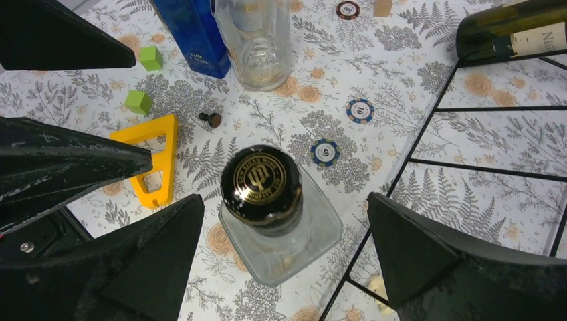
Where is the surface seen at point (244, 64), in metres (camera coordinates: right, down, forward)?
(-0.055, -0.130, 0.378)

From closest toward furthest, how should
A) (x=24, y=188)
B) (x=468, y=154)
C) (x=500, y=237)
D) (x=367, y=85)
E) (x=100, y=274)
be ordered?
(x=100, y=274) < (x=24, y=188) < (x=500, y=237) < (x=468, y=154) < (x=367, y=85)

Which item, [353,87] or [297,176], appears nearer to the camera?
[297,176]

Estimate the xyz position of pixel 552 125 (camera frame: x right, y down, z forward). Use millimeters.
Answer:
(372, -54, 399)

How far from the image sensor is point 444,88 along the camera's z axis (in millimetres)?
407

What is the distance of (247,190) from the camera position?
3.83 inches

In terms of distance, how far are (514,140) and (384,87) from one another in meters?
0.191

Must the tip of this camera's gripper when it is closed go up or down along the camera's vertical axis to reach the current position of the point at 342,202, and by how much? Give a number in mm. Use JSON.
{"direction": "down", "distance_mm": 33}

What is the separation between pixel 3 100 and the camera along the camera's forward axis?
45.4 cm

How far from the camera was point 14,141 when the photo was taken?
112 millimetres

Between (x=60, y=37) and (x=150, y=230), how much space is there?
0.160m

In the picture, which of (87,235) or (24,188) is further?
(87,235)

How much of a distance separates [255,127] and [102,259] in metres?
0.357

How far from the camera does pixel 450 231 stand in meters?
0.091

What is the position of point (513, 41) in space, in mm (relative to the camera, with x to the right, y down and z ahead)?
(279, -150, 350)

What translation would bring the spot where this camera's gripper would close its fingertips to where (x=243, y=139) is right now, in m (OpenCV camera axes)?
(-0.061, -0.053, 0.264)

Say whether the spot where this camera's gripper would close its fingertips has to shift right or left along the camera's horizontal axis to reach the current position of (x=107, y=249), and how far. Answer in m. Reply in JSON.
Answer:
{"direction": "left", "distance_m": 0.047}

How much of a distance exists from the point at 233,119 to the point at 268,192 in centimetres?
34.4

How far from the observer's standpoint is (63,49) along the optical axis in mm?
184

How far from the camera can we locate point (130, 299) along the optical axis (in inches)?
3.21

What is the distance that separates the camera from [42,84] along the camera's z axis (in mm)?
461

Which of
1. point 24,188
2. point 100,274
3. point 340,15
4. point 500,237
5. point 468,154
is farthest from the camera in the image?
point 340,15

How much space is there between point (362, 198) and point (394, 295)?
27.1 cm

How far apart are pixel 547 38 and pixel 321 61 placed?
0.274m

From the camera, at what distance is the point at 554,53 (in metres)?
0.331

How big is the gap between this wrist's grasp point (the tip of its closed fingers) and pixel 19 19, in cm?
18.1

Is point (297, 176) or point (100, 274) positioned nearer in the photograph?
point (100, 274)
